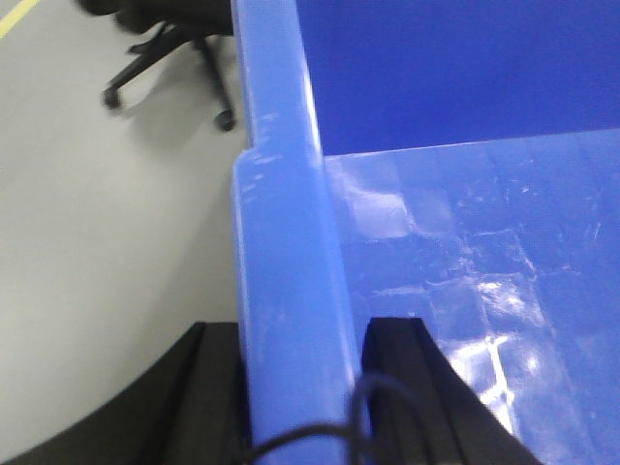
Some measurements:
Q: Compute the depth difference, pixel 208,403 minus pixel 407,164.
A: -22.4 centimeters
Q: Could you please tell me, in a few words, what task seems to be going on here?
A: Gripping a blue container's edge
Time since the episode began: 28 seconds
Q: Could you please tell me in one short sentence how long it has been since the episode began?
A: It has been 28 seconds since the episode began.
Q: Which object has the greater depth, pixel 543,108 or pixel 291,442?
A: Pixel 543,108
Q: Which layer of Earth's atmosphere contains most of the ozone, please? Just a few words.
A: The stratosphere
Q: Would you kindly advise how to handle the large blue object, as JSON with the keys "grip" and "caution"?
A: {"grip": "hold the rim firmly between both fingers", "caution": "the smooth surface may slip, so lift slowly and keep it level"}
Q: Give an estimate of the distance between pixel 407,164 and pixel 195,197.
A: 118.6 centimeters
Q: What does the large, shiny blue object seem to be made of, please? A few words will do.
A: Smooth, glossy plastic
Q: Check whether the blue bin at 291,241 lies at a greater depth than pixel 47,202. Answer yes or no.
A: No
